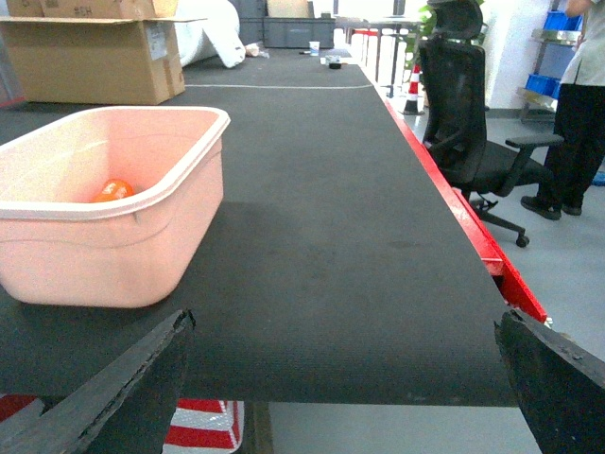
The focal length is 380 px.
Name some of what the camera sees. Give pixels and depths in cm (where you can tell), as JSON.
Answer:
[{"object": "capacitor", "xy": [115, 190], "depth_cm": 55.8}, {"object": "black office chair", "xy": [463, 113], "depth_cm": 162.2}, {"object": "standing person", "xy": [581, 104]}]

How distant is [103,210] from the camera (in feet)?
1.004

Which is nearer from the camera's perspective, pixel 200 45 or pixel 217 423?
pixel 217 423

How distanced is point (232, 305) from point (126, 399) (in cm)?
35.7

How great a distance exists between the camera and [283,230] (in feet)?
1.857

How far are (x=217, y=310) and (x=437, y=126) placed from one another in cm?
175.4

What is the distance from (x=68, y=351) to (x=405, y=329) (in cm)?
34.2

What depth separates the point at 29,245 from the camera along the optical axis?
34.4 cm

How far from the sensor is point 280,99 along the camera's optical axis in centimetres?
133.4

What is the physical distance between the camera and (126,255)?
0.354m

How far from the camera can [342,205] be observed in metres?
0.640

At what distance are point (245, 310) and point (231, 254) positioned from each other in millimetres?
112

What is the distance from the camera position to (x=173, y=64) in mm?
1336

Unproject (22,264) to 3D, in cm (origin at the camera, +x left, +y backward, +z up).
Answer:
(27.6, -36.1, -2.9)

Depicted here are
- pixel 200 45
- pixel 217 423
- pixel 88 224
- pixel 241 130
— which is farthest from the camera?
pixel 200 45

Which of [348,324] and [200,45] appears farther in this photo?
[200,45]

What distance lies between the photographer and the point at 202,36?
1.884 metres

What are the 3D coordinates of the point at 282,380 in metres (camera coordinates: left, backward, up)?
(0.026, -0.366, -0.142)
